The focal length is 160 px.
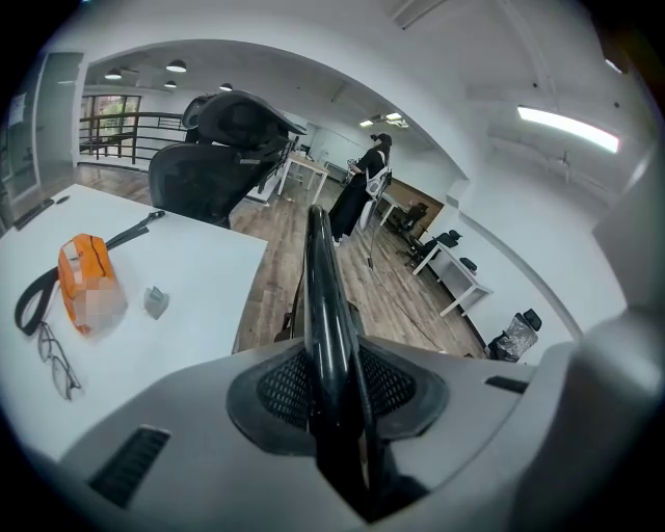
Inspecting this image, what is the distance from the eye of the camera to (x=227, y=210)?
0.666 m

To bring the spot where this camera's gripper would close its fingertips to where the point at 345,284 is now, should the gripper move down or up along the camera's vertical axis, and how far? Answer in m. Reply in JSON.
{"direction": "down", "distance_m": 0.195}

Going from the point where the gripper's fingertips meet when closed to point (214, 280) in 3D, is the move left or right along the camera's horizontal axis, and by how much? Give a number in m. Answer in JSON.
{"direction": "left", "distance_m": 0.229}

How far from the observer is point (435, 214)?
3.434 metres

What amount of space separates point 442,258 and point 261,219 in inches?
143.94

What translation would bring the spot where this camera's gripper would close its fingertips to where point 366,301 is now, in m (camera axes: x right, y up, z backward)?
(0.354, -0.377, -1.504)

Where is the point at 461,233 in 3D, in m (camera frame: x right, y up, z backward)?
(2.759, 0.601, -2.752)

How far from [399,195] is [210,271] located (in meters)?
5.503

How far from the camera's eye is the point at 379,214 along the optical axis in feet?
17.375

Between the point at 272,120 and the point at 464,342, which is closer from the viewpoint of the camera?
the point at 272,120

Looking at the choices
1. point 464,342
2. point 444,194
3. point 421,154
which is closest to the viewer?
point 464,342

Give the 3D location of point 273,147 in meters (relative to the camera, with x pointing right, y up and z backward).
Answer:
(-0.164, 0.323, -0.368)

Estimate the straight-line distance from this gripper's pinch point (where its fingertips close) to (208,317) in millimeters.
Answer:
228

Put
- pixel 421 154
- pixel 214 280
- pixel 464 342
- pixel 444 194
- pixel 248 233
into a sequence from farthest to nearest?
1. pixel 421 154
2. pixel 444 194
3. pixel 464 342
4. pixel 248 233
5. pixel 214 280

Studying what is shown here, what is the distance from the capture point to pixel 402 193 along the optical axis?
180.12 inches

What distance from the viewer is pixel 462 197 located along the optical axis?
2631 mm

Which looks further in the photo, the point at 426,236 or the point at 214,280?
the point at 426,236

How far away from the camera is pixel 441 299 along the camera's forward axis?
8.152ft

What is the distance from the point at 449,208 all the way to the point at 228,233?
13.749ft

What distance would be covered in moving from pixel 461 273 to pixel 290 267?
3.293 meters

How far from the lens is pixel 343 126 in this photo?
439.2 centimetres

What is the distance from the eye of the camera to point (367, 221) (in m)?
2.020

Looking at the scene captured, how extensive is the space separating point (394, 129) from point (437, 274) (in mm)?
5112

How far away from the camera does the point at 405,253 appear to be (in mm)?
3304

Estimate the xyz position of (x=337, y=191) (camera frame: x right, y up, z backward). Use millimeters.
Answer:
(170, 2385, -5075)

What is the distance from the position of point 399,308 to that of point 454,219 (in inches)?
106.28

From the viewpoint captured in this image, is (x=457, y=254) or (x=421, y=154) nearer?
(x=457, y=254)
